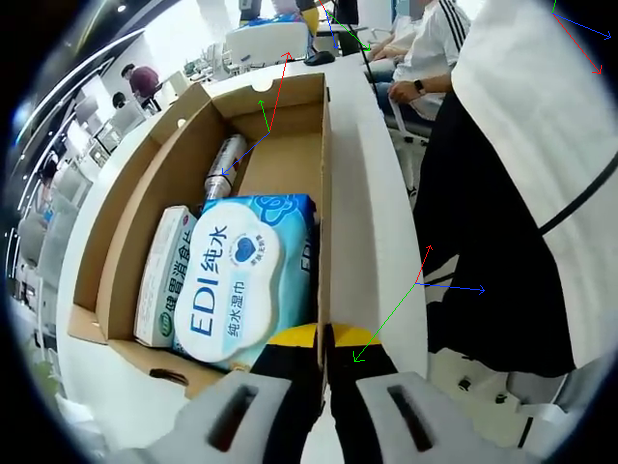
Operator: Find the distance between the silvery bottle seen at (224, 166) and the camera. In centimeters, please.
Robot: 21.2 cm.
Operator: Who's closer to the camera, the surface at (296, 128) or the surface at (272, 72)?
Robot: The surface at (296, 128).
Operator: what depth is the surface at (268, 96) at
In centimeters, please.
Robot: 20.5 cm.
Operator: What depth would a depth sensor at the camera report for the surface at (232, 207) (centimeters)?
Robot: 14.1 cm.
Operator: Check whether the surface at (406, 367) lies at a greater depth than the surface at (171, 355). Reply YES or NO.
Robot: YES.
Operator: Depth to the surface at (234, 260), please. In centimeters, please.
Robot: 12.1 cm.
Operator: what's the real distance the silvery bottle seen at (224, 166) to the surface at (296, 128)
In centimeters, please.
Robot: 11.2 cm.
